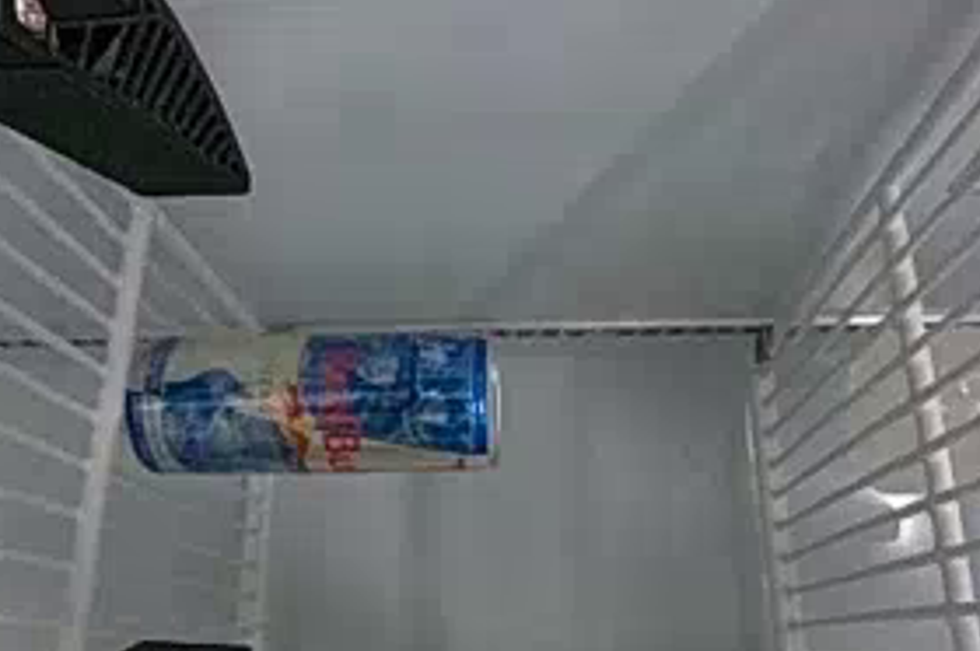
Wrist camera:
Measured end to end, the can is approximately 13.1 cm.
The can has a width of 5.0 cm.
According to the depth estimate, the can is 26.7 cm from the camera.
